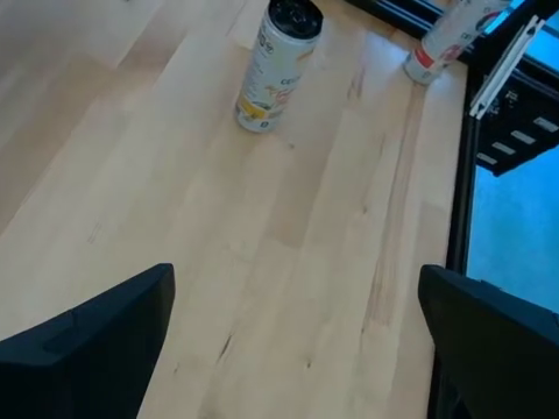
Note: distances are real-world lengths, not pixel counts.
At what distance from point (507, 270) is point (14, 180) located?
176.1cm

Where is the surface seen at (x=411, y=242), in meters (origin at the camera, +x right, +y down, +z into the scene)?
(0.167, 0.042, 0.485)

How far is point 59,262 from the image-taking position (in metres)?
0.347

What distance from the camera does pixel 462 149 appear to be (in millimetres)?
577

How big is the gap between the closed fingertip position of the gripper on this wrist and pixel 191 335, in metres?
0.286

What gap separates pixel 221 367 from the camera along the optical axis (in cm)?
36.0

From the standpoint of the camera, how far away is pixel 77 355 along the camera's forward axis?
59 mm

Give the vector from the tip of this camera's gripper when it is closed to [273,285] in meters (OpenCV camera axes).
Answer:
(-0.012, 0.062, 0.296)

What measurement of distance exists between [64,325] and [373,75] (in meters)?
0.583

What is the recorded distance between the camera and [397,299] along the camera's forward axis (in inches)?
17.68

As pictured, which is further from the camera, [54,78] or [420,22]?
[420,22]

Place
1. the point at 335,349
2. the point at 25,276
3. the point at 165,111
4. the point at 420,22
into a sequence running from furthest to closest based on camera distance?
the point at 420,22 → the point at 165,111 → the point at 335,349 → the point at 25,276

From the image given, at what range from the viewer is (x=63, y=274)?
1.129 feet

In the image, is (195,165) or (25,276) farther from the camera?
(195,165)

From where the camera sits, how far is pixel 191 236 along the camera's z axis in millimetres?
396

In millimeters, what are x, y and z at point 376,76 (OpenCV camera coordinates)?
(146, -201, 576)

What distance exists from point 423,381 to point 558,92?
1.865ft

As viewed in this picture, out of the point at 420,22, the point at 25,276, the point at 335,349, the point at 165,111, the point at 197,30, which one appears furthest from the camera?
the point at 420,22

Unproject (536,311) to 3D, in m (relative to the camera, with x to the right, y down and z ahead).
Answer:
(0.050, 0.020, 0.076)

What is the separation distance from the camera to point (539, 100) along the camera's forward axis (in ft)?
2.197

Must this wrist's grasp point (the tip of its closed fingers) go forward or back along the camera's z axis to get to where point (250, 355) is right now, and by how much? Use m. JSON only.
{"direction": "forward", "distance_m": 0.262}

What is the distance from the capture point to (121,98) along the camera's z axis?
429mm

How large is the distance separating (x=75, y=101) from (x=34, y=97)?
41 mm

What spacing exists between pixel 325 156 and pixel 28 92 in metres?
0.351

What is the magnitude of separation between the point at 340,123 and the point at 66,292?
38.6cm

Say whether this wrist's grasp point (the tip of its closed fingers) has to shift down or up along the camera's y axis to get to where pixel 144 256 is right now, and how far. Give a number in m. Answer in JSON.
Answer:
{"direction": "down", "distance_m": 0.028}

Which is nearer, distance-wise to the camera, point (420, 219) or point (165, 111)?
point (165, 111)
